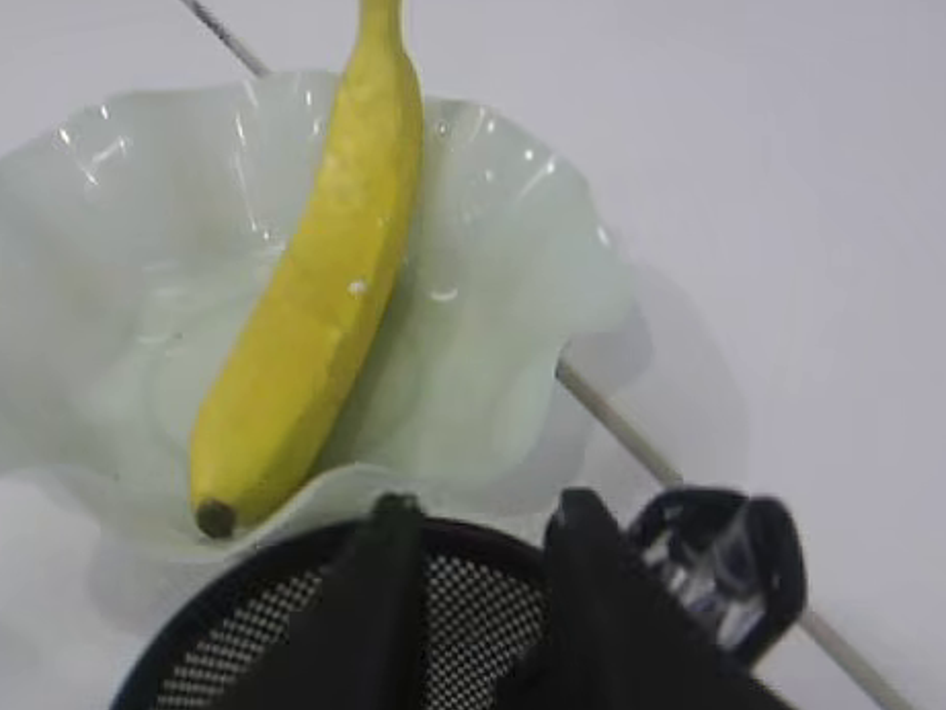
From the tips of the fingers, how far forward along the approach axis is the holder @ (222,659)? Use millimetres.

32 millimetres

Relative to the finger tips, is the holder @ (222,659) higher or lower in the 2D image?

lower

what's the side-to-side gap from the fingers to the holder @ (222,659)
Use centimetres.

left: 4.3 centimetres

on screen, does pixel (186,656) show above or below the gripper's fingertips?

below

